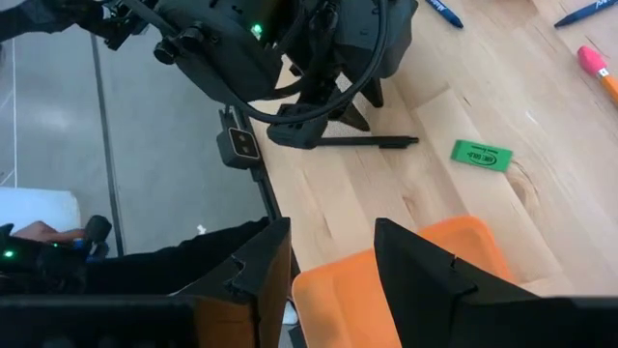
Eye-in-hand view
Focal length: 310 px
By how much, and which way, is the blue crayon at (x=572, y=19) off to the side of the gripper? Answer in inches. 8.5 inches to the right
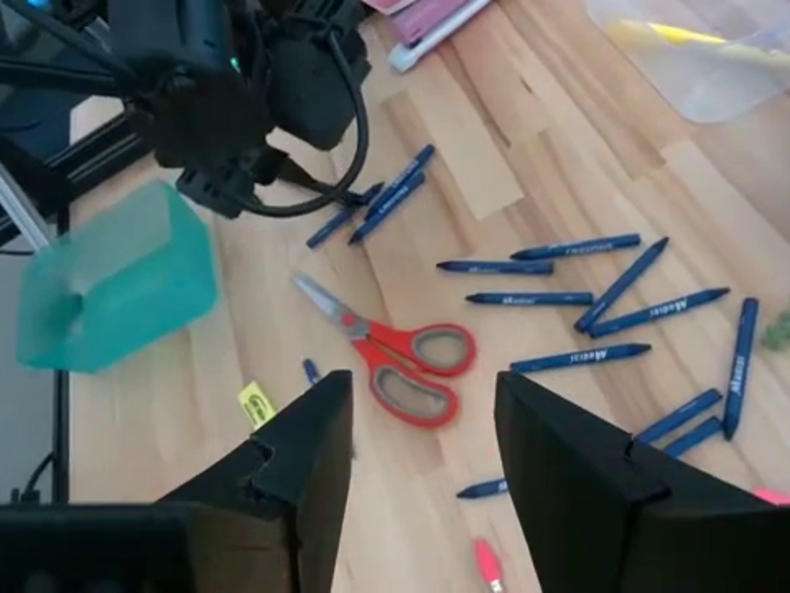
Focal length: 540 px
By how much, and which way, is the scissors off to the side of the gripper? Answer in inches. 1.3 inches to the right
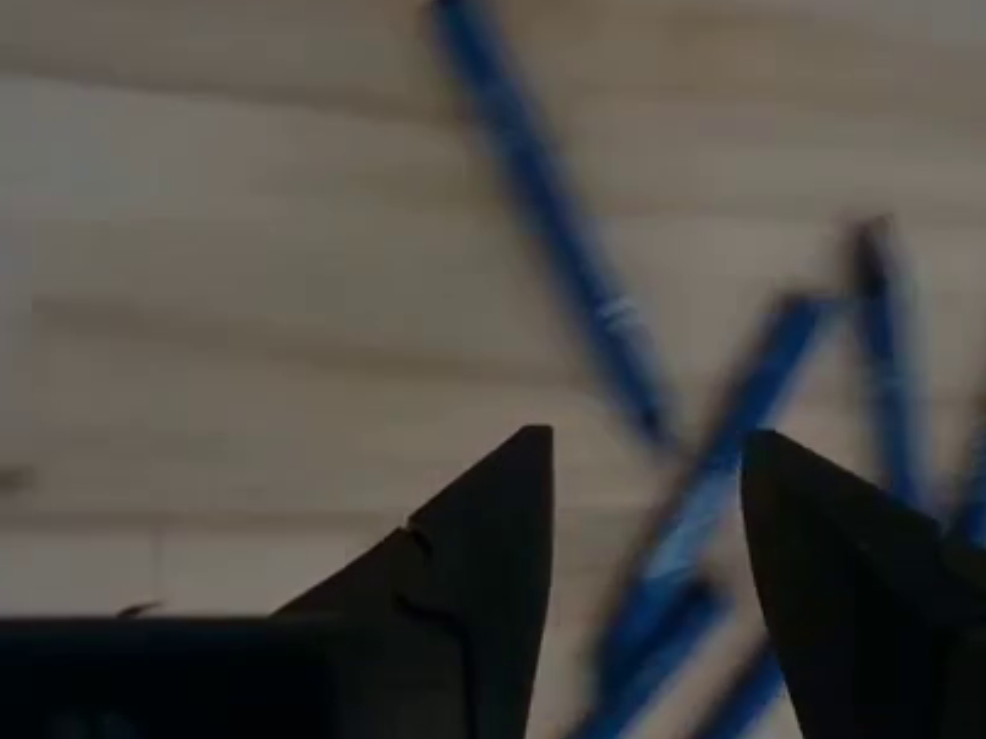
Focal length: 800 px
By how much, and which way, is the blue pen at (x=473, y=45) off to the side of the gripper? Answer in inches. 1.1 inches to the left
